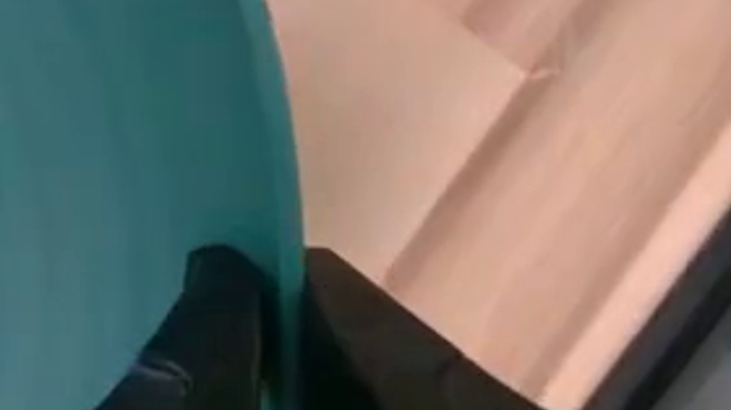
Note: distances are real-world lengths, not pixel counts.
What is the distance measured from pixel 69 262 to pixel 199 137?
0.110ft

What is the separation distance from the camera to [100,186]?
0.401 ft

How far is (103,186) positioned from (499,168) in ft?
0.249

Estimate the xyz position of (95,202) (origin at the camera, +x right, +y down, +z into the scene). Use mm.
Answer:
(-41, 0, 123)

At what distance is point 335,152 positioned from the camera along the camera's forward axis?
153mm

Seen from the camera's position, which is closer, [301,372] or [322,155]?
[301,372]

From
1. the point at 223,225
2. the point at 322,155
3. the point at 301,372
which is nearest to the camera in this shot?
the point at 301,372

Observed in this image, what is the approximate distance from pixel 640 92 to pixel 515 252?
0.038m

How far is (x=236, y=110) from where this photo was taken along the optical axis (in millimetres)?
107

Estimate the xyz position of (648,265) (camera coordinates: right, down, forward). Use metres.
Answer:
(0.054, 0.011, 0.180)

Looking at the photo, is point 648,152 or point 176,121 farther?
point 648,152

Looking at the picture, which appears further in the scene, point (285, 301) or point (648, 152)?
point (648, 152)

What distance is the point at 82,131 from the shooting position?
12.0 centimetres

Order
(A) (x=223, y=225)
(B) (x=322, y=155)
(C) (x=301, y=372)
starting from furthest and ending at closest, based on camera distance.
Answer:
(B) (x=322, y=155)
(A) (x=223, y=225)
(C) (x=301, y=372)

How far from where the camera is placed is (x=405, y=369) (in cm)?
7.4

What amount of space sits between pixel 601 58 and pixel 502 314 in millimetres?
51

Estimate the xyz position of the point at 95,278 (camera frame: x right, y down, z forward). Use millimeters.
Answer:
(-42, 11, 126)

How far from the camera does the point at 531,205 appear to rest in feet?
0.553

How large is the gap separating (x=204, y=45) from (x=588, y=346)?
0.108 meters

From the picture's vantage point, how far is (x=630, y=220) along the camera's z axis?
177 mm

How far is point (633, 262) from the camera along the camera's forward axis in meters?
0.179

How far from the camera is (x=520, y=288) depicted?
0.172m
